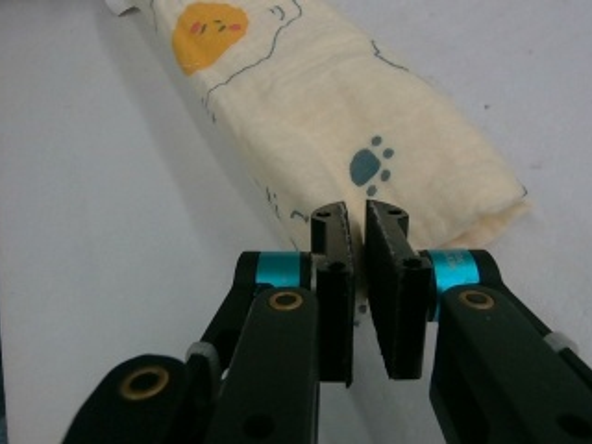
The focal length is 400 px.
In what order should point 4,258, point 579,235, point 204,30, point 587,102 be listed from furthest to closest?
point 204,30 → point 4,258 → point 587,102 → point 579,235

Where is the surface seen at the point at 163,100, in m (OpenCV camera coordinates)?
(-0.063, -0.058, 0.196)

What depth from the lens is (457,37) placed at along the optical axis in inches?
6.84

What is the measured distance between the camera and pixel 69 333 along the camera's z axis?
0.141m

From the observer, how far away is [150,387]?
0.181ft

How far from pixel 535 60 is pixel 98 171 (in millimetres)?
190

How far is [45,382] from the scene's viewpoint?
13.4 centimetres

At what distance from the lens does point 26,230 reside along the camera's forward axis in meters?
0.172

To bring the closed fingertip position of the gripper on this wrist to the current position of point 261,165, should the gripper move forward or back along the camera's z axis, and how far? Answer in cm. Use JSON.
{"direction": "forward", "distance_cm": 3.3}

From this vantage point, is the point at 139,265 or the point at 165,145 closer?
the point at 139,265

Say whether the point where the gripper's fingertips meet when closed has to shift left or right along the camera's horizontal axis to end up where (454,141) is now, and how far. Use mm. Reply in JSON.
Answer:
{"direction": "right", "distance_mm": 34}

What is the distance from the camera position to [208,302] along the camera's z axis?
135 mm

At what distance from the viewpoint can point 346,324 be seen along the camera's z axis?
77 millimetres

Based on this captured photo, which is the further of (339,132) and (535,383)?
(339,132)

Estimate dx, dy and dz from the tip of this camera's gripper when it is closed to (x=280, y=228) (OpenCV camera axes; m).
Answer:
(-0.019, -0.004, 0.022)

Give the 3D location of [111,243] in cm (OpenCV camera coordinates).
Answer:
(-7.1, 0.8, 15.8)

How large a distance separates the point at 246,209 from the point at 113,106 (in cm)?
10.4

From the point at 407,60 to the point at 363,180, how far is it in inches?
3.06

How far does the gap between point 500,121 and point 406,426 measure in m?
0.111

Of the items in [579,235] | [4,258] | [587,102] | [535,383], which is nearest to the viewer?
[535,383]

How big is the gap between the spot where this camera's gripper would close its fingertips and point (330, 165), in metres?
0.035

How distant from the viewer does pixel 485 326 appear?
5.9cm

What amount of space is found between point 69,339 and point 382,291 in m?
0.113

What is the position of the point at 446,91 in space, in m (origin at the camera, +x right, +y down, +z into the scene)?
(0.061, -0.053, 0.159)

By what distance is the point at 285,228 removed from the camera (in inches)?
5.13

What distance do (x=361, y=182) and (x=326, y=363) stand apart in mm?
65

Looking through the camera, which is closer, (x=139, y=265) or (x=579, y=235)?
(x=579, y=235)
